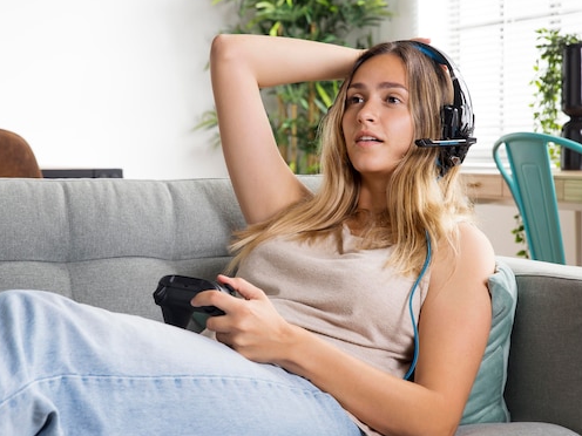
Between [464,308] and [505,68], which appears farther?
[505,68]

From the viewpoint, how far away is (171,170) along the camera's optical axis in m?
4.47

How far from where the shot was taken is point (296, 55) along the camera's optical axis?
1759mm

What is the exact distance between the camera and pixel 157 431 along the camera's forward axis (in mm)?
1038

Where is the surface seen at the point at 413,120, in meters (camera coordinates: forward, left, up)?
(1.53, -0.21, 0.17)

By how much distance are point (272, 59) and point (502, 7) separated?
257 cm

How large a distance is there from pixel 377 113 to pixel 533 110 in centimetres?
252

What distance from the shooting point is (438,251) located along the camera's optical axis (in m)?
1.39

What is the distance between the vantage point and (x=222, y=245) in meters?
1.72

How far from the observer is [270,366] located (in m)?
1.23

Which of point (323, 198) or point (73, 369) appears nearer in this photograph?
point (73, 369)

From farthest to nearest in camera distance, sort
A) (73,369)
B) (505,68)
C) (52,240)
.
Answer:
1. (505,68)
2. (52,240)
3. (73,369)

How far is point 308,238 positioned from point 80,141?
2898 millimetres

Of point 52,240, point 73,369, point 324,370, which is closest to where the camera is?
point 73,369

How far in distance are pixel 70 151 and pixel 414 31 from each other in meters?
1.75

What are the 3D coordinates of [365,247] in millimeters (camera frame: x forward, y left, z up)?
(1461, -122, -49)

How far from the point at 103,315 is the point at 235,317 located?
0.19 meters

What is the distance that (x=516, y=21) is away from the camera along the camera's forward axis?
3.97 meters

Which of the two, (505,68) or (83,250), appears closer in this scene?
(83,250)

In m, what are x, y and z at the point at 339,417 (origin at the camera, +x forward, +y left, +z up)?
(1.23, -0.07, -0.27)

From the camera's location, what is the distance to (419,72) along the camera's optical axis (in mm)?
1549

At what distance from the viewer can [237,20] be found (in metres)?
4.64

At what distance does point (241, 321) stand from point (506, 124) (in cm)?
308
